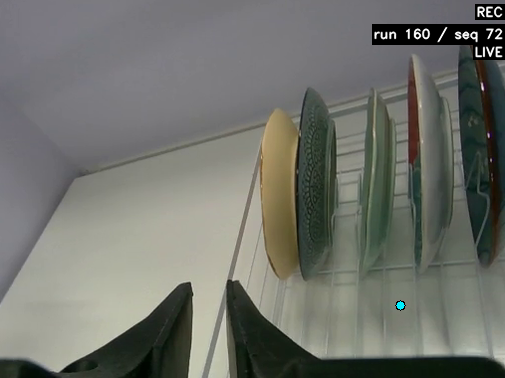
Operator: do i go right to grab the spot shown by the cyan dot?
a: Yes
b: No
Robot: a
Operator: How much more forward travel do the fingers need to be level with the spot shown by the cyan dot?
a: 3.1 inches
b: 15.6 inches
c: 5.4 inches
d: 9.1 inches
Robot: c
